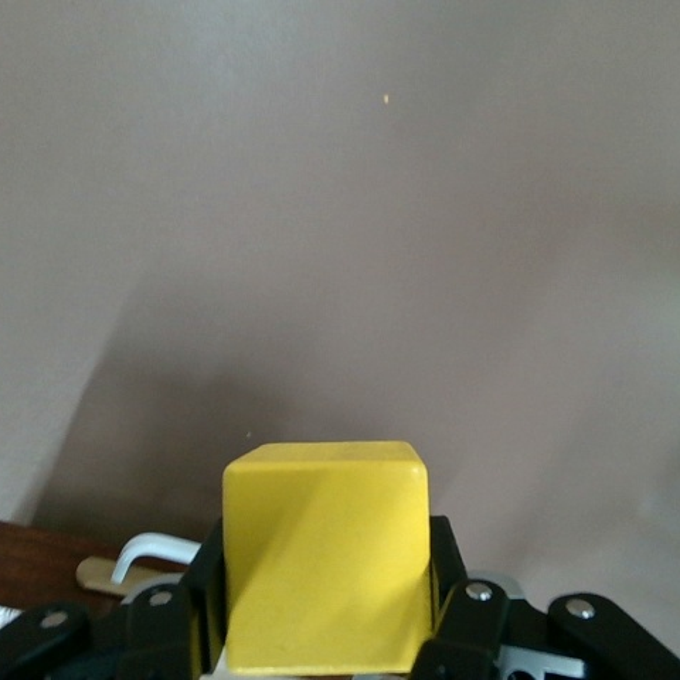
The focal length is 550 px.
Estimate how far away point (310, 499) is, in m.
0.128
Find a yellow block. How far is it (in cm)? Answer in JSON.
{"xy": [325, 553], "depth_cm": 12.7}
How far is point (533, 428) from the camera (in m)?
0.575
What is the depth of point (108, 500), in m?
0.482
